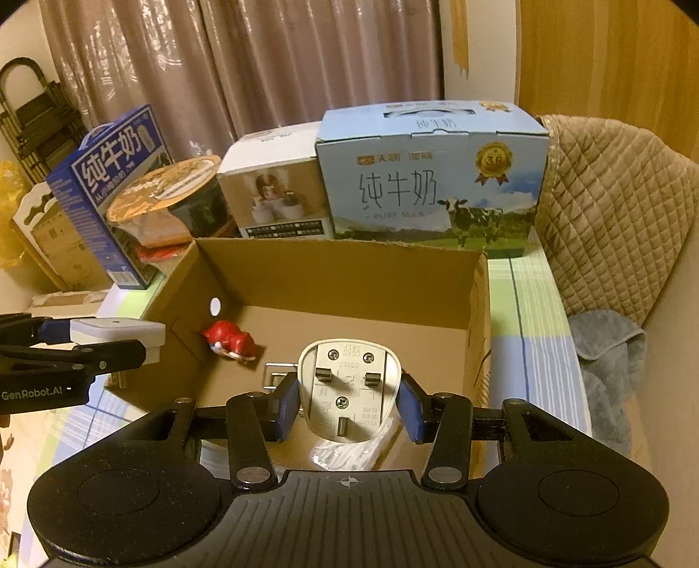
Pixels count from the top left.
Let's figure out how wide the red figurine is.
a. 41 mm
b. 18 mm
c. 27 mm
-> a
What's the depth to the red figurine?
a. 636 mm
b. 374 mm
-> b
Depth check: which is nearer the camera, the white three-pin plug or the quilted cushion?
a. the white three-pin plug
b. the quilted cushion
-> a
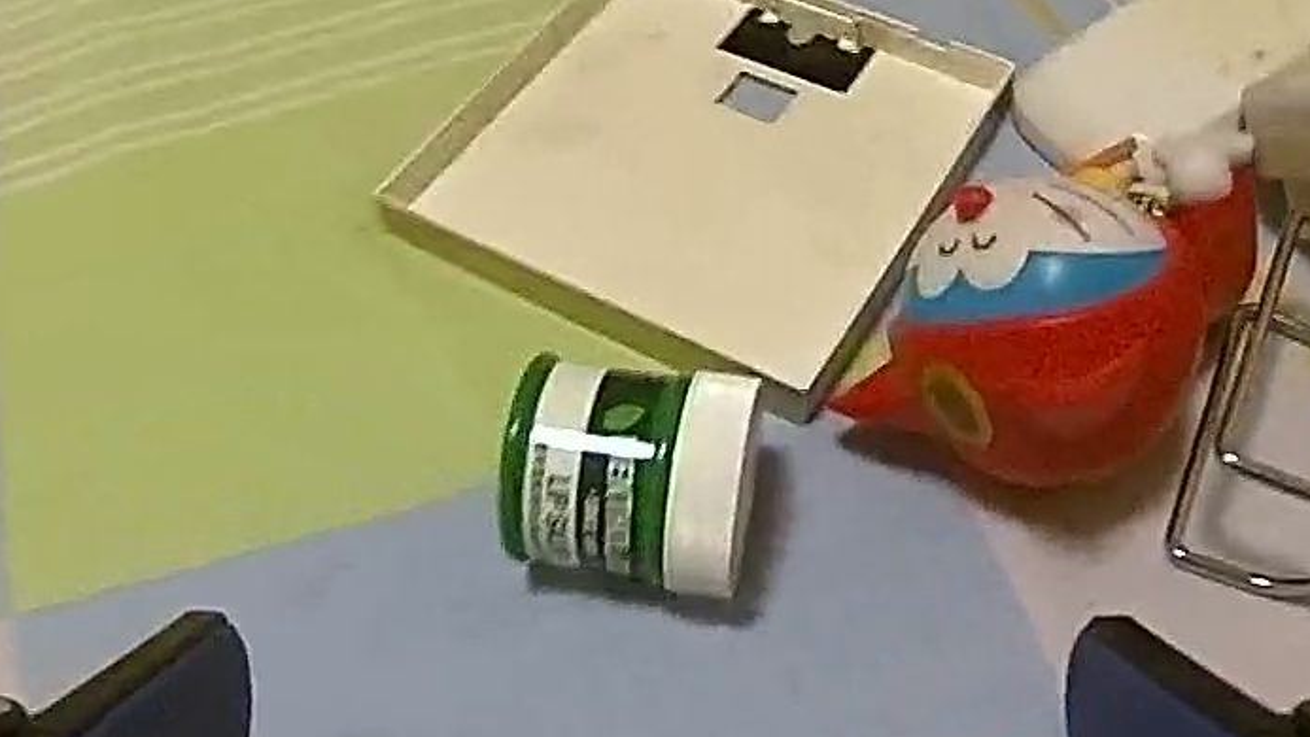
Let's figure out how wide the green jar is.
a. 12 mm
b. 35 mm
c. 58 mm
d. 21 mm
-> b
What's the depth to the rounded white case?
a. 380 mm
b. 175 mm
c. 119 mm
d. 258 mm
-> d
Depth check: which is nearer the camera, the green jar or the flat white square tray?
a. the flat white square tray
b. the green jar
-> b
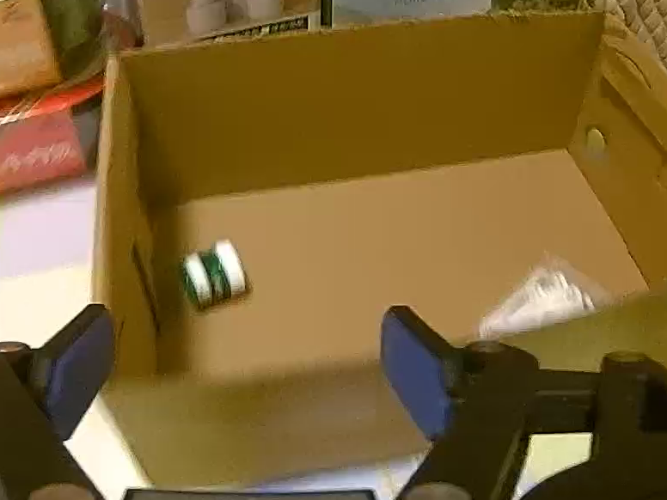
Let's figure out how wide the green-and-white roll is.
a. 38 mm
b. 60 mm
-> a
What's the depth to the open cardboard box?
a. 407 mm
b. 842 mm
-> a
